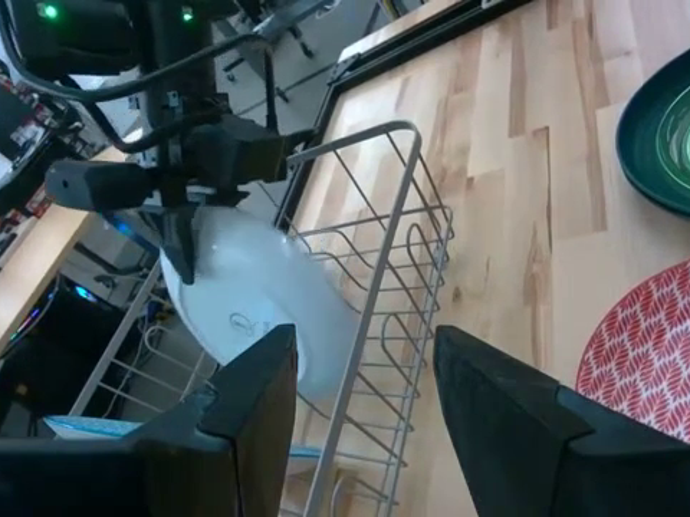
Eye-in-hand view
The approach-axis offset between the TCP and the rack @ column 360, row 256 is 41 centimeters.
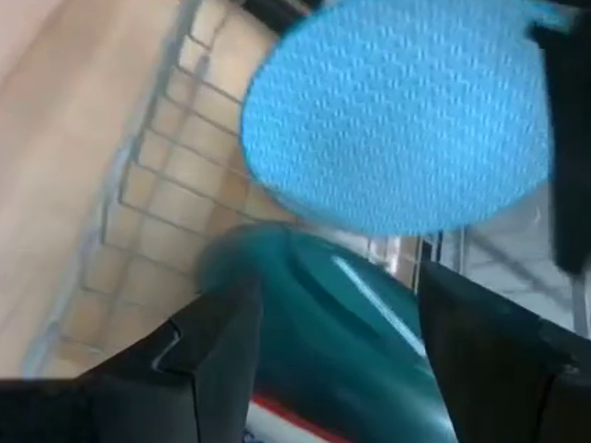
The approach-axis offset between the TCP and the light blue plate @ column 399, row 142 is 20 centimeters.
